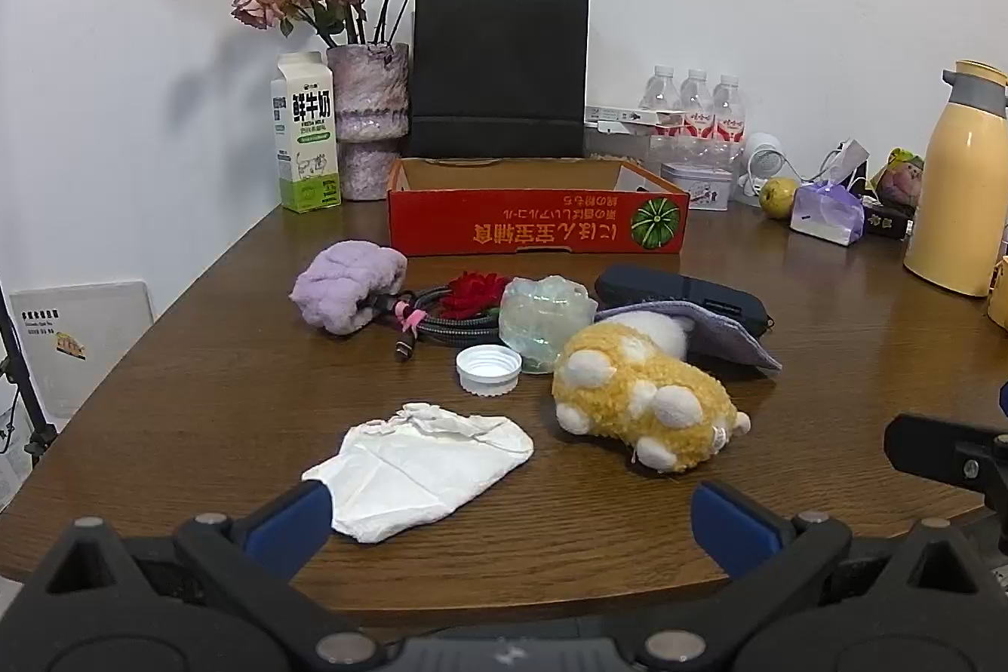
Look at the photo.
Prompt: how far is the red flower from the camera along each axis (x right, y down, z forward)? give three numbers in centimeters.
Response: (-4.1, -2.6, 41.5)

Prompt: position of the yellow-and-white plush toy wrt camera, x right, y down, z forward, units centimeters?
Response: (6.6, 3.0, 27.7)

